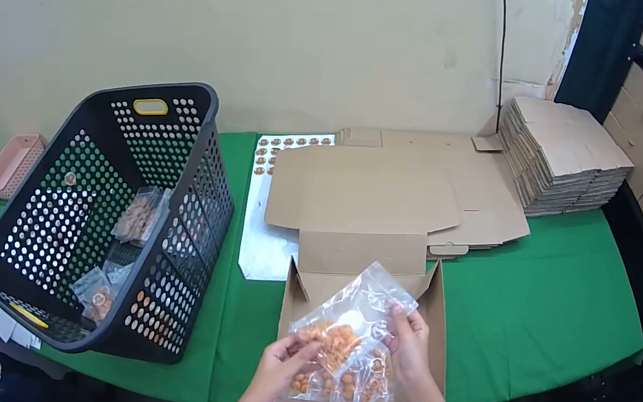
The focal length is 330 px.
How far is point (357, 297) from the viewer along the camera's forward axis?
1.580 ft

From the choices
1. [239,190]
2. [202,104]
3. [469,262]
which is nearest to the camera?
[202,104]

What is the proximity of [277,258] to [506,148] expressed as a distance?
801 millimetres

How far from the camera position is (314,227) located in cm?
78.8

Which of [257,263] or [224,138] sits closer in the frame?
[257,263]

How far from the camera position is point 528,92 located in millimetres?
877

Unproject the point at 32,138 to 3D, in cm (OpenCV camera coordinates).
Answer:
(-131.5, -25.3, 106.6)

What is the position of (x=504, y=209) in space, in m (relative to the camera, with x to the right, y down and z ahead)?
(0.514, 0.035, 0.831)

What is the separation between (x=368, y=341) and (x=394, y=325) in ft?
0.15

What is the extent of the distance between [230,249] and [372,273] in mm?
415

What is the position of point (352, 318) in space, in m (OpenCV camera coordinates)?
(0.047, 0.168, 0.455)

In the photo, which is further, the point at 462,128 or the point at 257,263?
the point at 462,128

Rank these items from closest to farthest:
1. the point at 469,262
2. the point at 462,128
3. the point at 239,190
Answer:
the point at 469,262 < the point at 239,190 < the point at 462,128

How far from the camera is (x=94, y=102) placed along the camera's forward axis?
2.163 feet

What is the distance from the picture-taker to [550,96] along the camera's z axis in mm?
882

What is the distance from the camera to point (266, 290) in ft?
2.60

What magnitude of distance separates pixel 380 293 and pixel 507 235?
0.49 m

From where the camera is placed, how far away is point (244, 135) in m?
1.01

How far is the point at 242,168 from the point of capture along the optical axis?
940 mm

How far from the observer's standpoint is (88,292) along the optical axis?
0.67 metres

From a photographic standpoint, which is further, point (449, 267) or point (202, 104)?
point (449, 267)

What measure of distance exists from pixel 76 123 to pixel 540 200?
126.0cm

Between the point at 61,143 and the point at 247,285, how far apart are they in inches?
22.96
